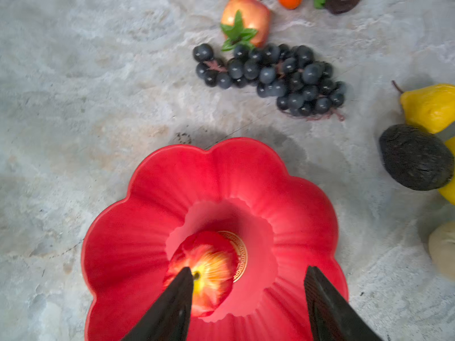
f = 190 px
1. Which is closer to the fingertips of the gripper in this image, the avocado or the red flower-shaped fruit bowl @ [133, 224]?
red flower-shaped fruit bowl
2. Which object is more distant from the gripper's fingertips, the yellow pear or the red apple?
yellow pear
